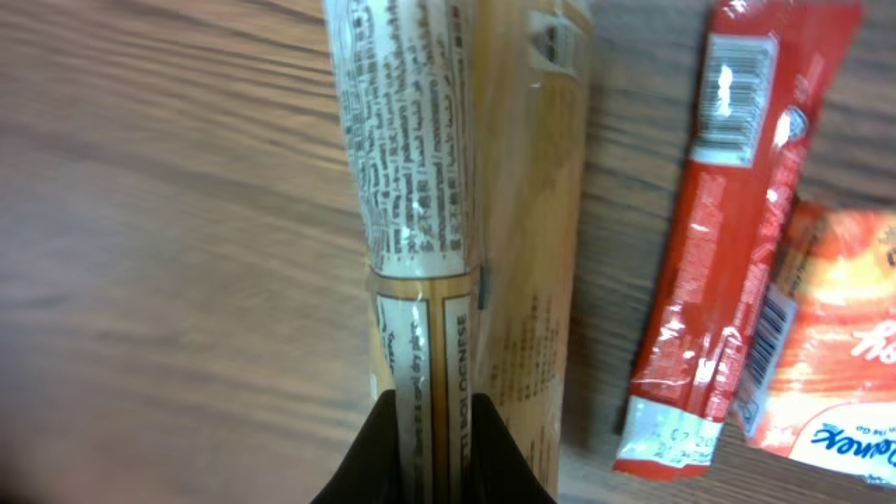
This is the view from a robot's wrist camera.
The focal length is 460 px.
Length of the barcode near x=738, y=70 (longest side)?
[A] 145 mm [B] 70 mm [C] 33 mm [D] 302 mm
[C]
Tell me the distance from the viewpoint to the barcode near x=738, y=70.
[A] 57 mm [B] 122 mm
[B]
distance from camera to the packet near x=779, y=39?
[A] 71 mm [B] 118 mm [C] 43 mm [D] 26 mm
[B]
